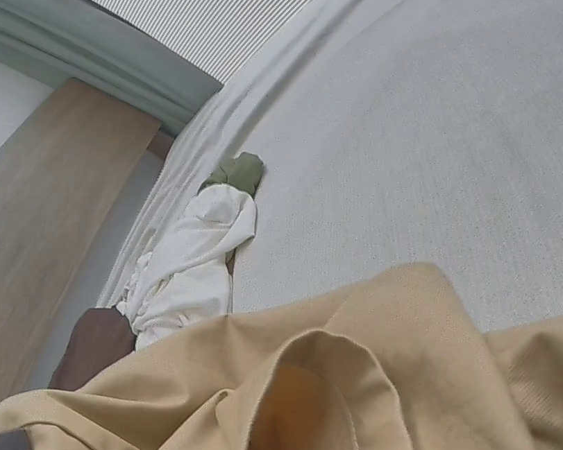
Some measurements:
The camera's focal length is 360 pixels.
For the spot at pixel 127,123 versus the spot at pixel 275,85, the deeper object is the spot at pixel 127,123.
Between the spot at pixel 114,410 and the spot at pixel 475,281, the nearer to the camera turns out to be the spot at pixel 114,410.
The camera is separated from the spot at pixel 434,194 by 8.0 inches.
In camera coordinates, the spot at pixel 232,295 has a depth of 12.0 inches.
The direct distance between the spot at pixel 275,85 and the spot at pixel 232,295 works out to 14.7 inches.
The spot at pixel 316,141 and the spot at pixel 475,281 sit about 9.3 inches from each other.
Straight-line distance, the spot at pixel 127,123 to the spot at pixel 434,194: 49.9 inches.
